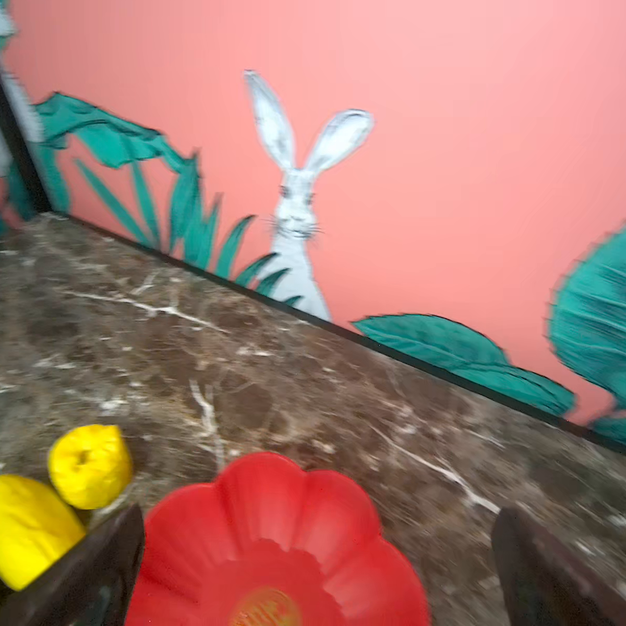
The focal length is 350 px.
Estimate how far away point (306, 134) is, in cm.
41.0
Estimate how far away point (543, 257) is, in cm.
37.2
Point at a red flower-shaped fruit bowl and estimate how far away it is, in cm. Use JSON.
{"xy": [268, 549], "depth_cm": 33.8}
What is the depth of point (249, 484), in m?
0.348
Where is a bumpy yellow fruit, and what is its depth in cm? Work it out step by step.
Location: (87, 457)
Opposite edges: (75, 429), (104, 506)
Size in the image = sqrt((104 - 75)^2 + (506 - 429)^2) = 82 px
Actual size: about 7.7 cm
Depth = focal length * actual size / size in the image = 350 * 7.7 / 82 = 32.9 cm
